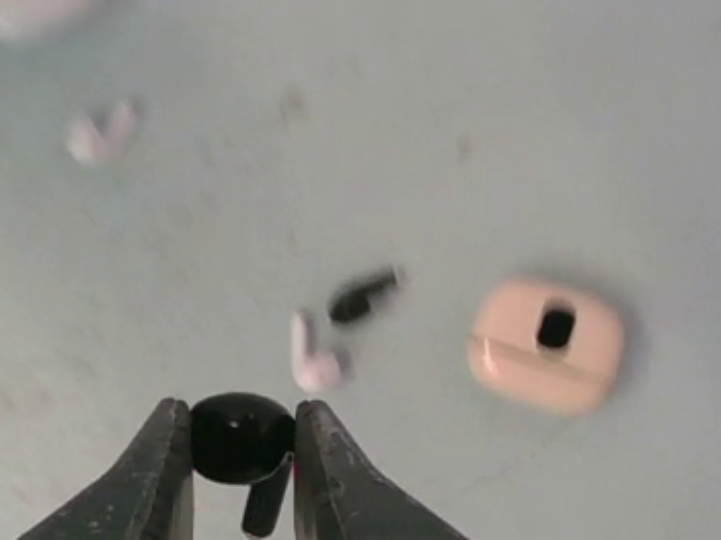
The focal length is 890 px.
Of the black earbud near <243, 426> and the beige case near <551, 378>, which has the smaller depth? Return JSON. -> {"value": "black earbud"}
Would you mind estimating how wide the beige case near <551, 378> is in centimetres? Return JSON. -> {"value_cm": 5.1}
